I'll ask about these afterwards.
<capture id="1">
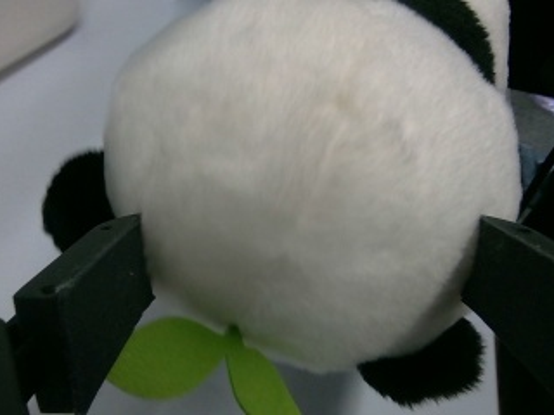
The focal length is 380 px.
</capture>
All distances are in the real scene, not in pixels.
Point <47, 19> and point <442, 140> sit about twenty-seven centimetres from each other.
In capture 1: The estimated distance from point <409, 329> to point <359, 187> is four centimetres.
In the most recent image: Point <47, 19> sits twenty-four centimetres from the camera.
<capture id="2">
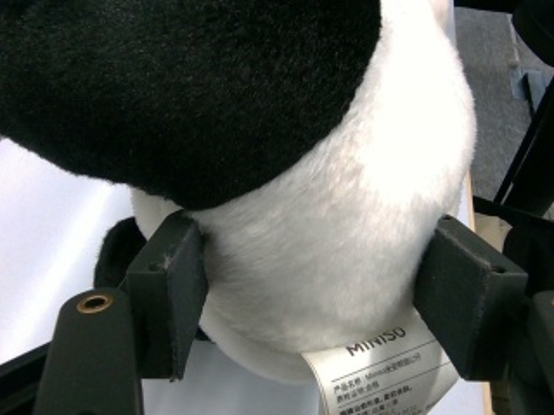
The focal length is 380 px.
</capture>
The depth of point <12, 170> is twenty-five centimetres.
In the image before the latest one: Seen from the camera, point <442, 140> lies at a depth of eight centimetres.
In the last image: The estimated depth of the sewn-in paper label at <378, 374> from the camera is nine centimetres.
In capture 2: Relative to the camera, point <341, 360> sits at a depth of nine centimetres.
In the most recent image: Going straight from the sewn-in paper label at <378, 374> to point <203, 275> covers five centimetres.
